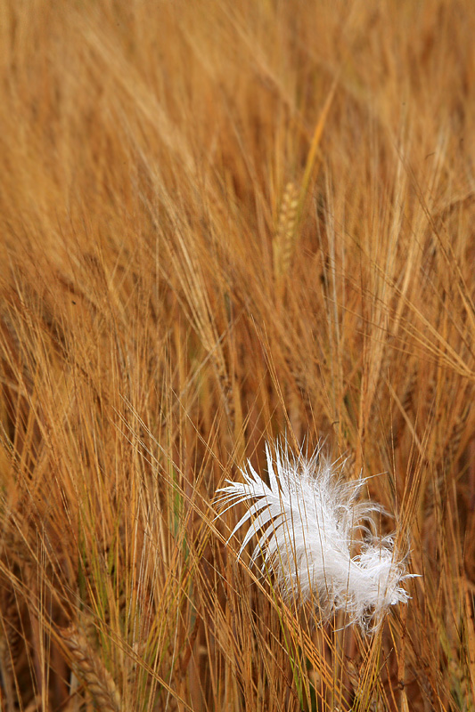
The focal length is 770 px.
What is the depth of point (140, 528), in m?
0.417
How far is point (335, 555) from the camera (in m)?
0.383
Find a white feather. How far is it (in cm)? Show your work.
Pixel: (318, 536)
Edges: (249, 463), (386, 609)
Apparent size = sqrt((386 - 249)^2 + (609 - 463)^2) = 200 px
Physical size ≈ 10.0 cm
Distance = focal length * physical size / apparent size = 770 * 10.0 / 200 = 38.5 cm
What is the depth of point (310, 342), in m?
0.501
